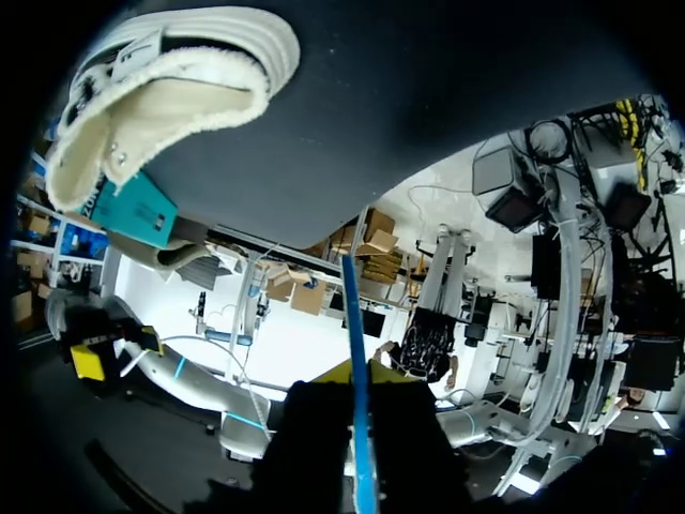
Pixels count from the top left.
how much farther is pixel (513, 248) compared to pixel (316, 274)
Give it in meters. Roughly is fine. 0.3 metres.
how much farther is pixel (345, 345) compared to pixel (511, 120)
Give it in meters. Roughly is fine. 3.4 metres.
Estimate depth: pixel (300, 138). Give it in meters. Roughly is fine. 0.2 metres.
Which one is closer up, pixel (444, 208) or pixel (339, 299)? Pixel (444, 208).
